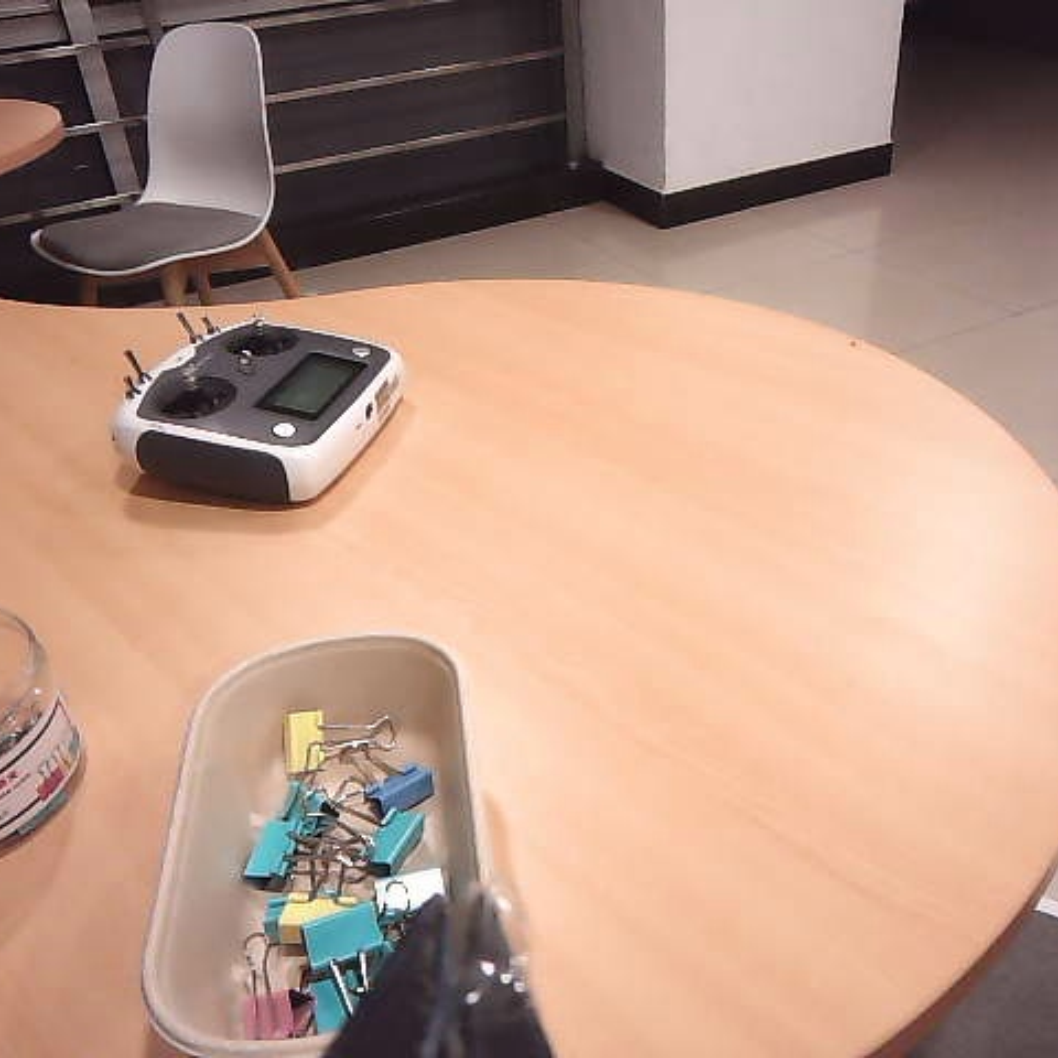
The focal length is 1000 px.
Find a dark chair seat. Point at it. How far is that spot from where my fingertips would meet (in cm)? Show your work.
Where the fingertips would meet: at (447, 916), depth: about 9.6 cm
Dark chair seat: at (148, 232), depth: about 208.1 cm
Ahead = object depth - fingertip depth = 208.1 - 9.6 = 198.5 cm
Right of the fingertips: about -80.3 cm
Down from the fingertips: about -64.3 cm
Distance = sqrt(ahead^2 + right^2 + down^2) = sqrt(198.5^2 + (-80.3)^2 + (-64.3)^2) = 223.6 cm
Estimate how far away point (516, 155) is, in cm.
355.4
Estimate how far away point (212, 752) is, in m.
0.409
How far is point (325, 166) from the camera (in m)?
3.268
